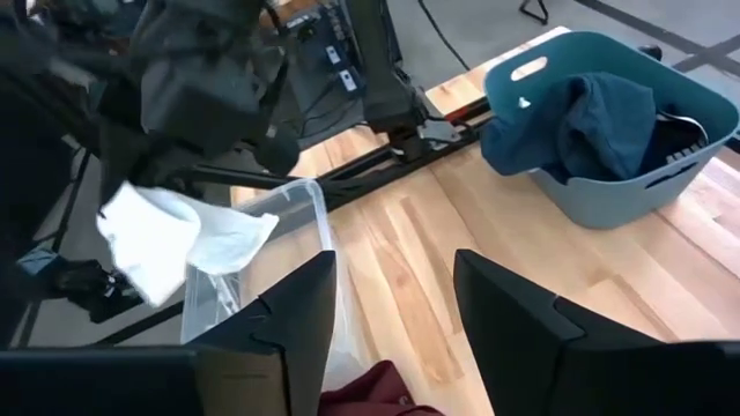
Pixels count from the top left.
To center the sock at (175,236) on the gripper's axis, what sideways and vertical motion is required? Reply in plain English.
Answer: The gripper should go 0.15 m left and 0.06 m down.
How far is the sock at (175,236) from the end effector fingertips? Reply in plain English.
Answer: 0.22 m from the fingertips.
